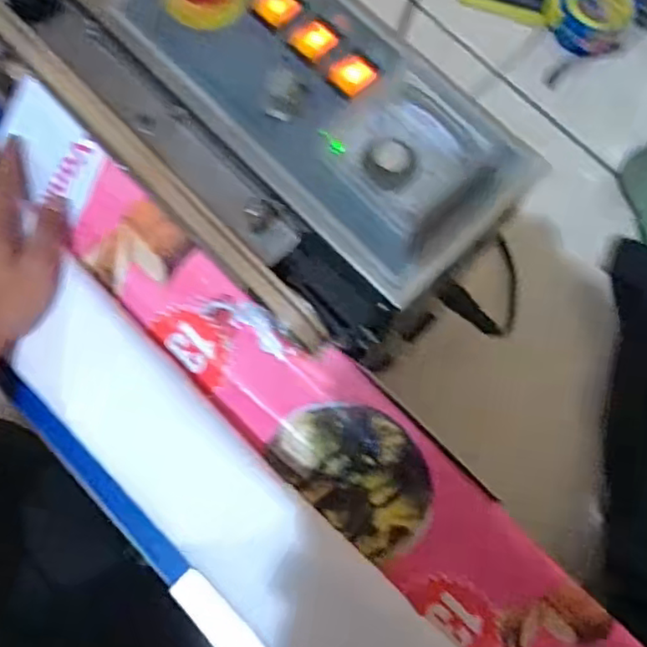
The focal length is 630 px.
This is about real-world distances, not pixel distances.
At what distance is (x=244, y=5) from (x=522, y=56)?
40.0 centimetres

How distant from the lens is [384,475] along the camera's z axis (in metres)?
0.408

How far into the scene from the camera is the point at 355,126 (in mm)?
367

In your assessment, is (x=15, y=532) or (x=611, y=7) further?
(x=611, y=7)

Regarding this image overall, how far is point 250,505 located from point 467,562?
142 millimetres

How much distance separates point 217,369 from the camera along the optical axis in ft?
1.438

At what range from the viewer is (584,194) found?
0.630 m

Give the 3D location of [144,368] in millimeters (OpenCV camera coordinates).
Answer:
(-122, 31, 432)

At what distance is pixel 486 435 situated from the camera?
646 millimetres

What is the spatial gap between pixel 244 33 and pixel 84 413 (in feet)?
0.874

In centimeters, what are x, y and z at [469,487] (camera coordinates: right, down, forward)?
(9.0, 10.1, 39.3)

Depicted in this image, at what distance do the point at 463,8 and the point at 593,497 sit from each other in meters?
0.527

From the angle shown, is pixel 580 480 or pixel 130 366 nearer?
pixel 130 366

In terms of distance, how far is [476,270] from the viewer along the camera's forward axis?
0.595 meters

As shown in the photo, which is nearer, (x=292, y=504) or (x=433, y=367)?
(x=292, y=504)

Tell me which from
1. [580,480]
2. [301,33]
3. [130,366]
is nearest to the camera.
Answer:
[301,33]

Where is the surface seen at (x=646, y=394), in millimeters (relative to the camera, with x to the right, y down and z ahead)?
(278, 61, 548)

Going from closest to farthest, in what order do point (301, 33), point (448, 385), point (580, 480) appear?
point (301, 33)
point (580, 480)
point (448, 385)

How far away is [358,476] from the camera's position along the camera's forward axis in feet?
1.365

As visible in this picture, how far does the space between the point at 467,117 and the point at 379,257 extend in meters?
0.098

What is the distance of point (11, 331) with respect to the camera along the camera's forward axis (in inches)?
16.45

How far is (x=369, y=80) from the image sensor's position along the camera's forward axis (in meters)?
0.373

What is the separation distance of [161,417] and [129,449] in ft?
0.096
